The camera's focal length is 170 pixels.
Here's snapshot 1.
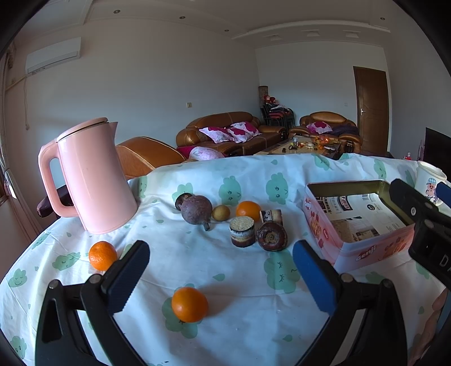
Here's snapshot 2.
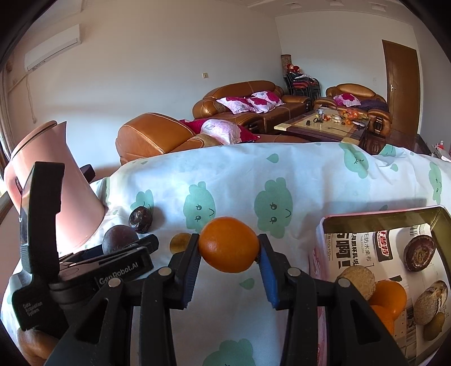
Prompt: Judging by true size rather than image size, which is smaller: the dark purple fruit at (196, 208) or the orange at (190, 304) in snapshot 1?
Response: the orange

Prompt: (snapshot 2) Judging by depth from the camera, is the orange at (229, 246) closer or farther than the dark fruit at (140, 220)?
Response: closer

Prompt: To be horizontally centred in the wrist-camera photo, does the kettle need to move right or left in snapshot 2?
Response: right

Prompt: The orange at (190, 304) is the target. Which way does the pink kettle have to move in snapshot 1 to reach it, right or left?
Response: right

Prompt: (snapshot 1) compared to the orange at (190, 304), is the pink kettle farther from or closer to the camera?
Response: farther

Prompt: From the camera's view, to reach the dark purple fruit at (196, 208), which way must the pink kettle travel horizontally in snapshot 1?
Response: right

